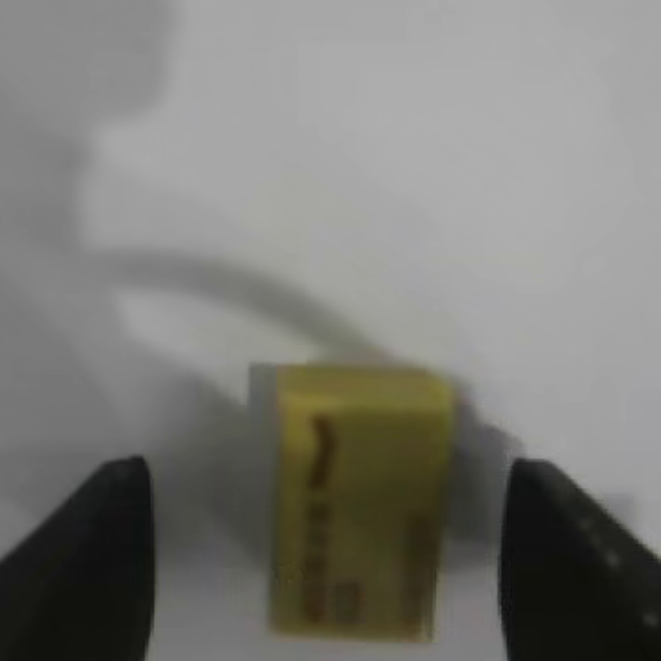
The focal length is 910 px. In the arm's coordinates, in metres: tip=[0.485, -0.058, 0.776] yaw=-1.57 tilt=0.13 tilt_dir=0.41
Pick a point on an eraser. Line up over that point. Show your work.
Eraser: at (357, 494)
Going straight down, the gripper lands at: (328, 551)
Offset right in the image ~ 0.004 m
Offset up in the image ~ 0.011 m
Image right, in the arm's axes = (cos(yaw), sin(yaw)) = (cos(-1.57), sin(-1.57)) = (0.001, -1.000)
Image up, in the arm's axes = (-sin(yaw), cos(yaw)) = (1.000, 0.001)
Move = offset right * image right + offset up * image up = 0.004 * (0.001, -1.000) + 0.011 * (1.000, 0.001) = (0.011, -0.004) m
Goal = tip + move = (0.485, -0.058) + (0.011, -0.004) = (0.496, -0.062) m
Length of the move = sqrt(0.011**2 + (-0.004)**2) = 0.012 m
Lined up already (within 0.02 m)? 0.012 < 0.02, so yes
